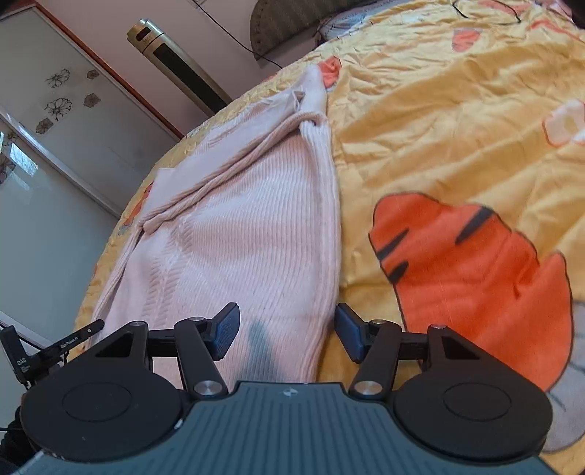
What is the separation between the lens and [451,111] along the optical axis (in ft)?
0.629

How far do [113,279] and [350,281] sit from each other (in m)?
0.439

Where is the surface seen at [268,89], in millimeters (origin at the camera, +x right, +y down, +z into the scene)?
(-47, -375, 582)

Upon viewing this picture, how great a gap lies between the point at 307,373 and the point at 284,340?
3.0cm

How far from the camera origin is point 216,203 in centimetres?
34.7

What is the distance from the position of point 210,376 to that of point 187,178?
1.518 feet

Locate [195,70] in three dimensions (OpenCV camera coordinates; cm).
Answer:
(-38.8, -73.2, 92.6)

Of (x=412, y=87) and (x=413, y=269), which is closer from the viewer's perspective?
(x=413, y=269)

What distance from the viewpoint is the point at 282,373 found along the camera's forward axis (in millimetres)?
154

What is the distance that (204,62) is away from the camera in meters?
1.256

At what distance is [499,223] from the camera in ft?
0.384

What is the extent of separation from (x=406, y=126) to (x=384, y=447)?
0.249 metres

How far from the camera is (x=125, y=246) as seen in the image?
1.549 feet

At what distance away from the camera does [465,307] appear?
11.2 cm

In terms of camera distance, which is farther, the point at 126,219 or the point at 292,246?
the point at 126,219

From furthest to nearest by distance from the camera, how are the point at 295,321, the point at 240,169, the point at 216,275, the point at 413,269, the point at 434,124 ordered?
1. the point at 240,169
2. the point at 216,275
3. the point at 434,124
4. the point at 295,321
5. the point at 413,269

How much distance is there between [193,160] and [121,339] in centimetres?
51.2

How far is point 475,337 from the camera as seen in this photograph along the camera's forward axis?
102 mm

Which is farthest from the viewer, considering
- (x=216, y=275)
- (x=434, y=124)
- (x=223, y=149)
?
(x=223, y=149)

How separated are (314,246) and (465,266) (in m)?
0.105

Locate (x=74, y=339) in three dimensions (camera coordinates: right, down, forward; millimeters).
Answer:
(-312, 138, 290)

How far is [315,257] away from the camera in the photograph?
18.8 cm

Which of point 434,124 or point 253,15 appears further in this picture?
point 253,15
